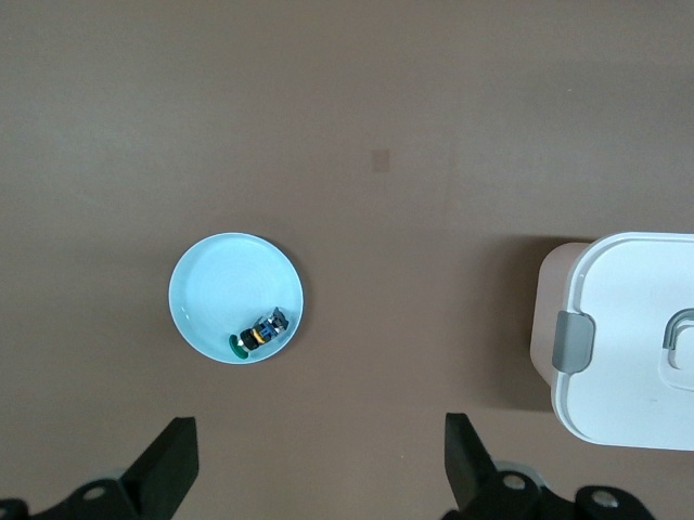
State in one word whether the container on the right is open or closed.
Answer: Closed
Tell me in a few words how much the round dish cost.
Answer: Can't tell from the photo
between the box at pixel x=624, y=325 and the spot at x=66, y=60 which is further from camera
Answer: The spot at x=66, y=60
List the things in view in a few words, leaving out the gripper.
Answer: Light blue plate, small multicoloured object, white lidded container
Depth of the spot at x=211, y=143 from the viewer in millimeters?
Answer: ~561 mm
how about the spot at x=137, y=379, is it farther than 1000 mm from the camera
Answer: No
